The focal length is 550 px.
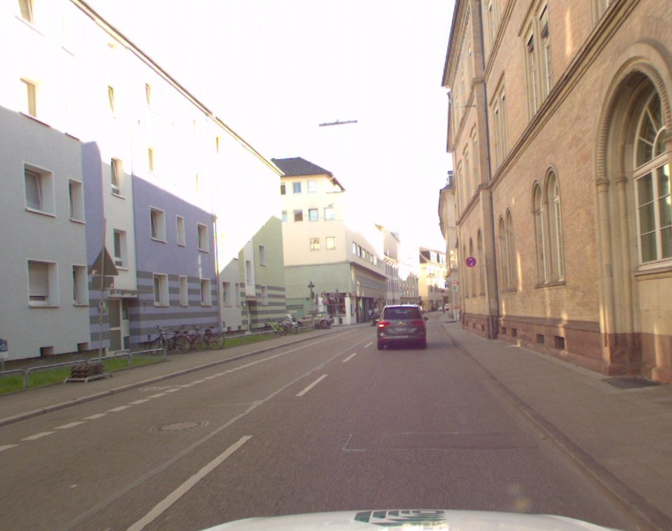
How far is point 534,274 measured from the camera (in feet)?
48.4

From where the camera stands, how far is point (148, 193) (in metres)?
23.9

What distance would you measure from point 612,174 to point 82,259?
650 inches

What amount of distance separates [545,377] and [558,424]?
3.74 m

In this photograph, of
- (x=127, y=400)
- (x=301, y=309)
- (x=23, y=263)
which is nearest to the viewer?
(x=127, y=400)

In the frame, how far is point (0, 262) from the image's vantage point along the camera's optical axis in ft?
51.9

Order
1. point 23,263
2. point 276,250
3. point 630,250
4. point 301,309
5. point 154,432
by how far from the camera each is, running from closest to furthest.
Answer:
1. point 154,432
2. point 630,250
3. point 23,263
4. point 276,250
5. point 301,309

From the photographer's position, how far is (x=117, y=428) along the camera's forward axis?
7.77 m

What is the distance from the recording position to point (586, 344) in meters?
10.5

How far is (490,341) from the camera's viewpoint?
18927 mm

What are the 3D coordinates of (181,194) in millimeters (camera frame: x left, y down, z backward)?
(7024, -3205, -26983)

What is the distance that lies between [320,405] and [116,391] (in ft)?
19.8

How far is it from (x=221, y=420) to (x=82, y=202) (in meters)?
14.2

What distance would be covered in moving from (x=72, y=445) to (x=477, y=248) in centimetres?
1961

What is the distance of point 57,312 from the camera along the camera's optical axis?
17.7 m

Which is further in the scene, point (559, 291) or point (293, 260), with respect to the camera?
point (293, 260)

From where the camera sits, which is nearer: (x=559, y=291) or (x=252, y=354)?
(x=559, y=291)

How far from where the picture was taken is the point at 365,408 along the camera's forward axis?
26.6 feet

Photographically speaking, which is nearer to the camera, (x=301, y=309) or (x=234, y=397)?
(x=234, y=397)

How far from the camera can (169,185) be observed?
25.8 metres

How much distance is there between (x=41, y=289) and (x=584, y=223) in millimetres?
15526

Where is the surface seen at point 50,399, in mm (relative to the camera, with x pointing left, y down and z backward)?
(5518, 2632, -11300)

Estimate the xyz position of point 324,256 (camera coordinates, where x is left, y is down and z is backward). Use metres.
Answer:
(0.83, -0.82, -57.18)
